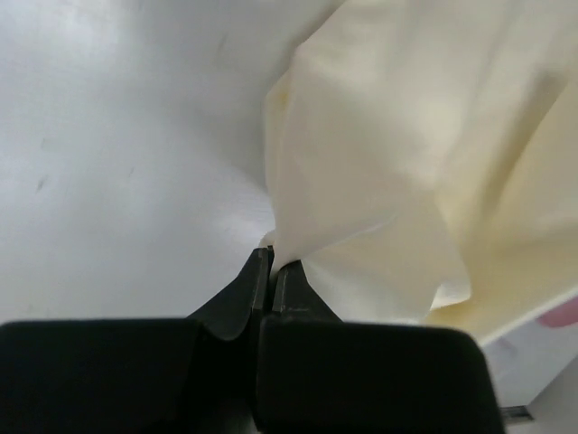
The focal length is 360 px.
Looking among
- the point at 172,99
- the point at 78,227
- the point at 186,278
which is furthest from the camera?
the point at 186,278

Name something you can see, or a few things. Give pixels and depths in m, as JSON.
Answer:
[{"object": "cream cloth", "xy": [406, 136], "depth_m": 0.249}]

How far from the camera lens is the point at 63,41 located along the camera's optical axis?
177 mm

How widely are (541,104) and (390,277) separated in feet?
0.612

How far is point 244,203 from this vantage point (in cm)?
25.0

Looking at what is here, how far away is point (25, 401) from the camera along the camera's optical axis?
30mm

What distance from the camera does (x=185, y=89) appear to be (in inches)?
7.95

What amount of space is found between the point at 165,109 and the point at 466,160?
22.3 centimetres

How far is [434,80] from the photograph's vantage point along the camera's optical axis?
0.239m

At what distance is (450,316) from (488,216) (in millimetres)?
89

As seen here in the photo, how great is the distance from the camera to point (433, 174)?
0.883 feet

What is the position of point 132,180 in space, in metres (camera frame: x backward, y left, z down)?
(-0.216, 0.096, -0.024)

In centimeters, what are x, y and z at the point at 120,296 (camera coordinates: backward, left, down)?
(-26.2, 12.5, 5.6)

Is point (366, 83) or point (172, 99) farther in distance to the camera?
point (366, 83)

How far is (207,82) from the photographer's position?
204 mm

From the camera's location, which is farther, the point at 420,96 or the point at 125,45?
the point at 420,96

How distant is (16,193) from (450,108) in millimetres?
287

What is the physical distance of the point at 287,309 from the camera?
0.281 feet
